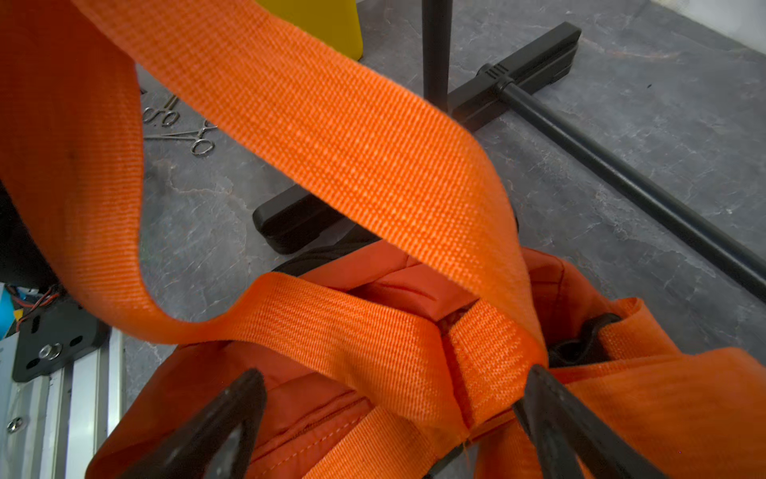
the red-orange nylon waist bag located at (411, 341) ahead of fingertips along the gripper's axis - 0.8 inches
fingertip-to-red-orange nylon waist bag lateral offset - right: 0.4 inches
